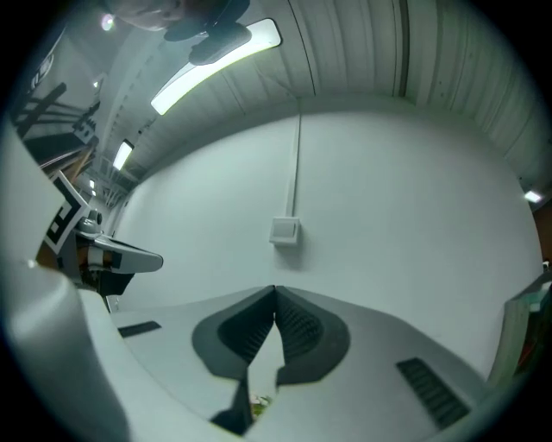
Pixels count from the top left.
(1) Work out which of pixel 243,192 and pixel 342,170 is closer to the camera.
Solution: Pixel 342,170
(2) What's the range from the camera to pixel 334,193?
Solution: 0.432 meters
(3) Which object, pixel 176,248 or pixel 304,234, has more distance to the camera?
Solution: Pixel 176,248
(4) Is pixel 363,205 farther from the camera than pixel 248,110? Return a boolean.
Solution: False
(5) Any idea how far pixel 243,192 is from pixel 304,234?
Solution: 0.346 meters
